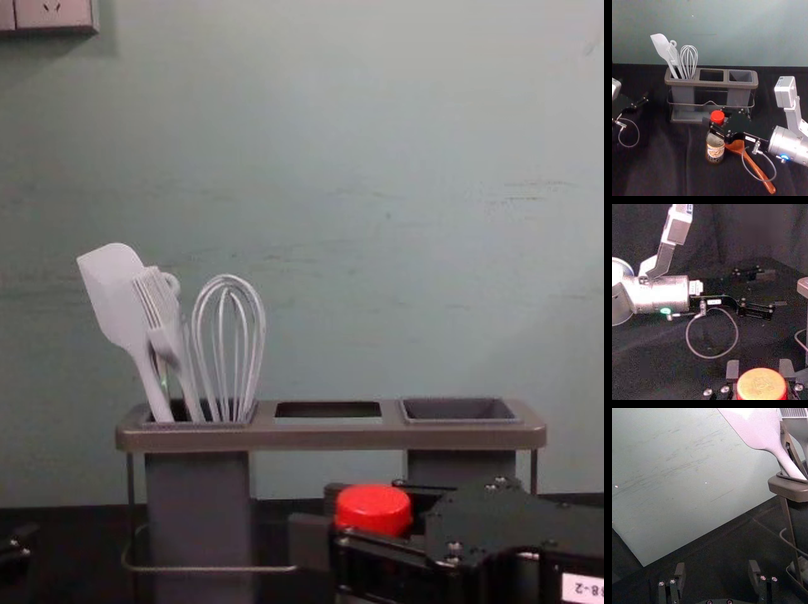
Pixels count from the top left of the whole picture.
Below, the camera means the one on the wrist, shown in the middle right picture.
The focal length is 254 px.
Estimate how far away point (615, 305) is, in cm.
35.8
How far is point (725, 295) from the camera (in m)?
0.393
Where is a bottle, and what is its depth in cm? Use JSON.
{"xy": [761, 395], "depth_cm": 12.7}
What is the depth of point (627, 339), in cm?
48.2
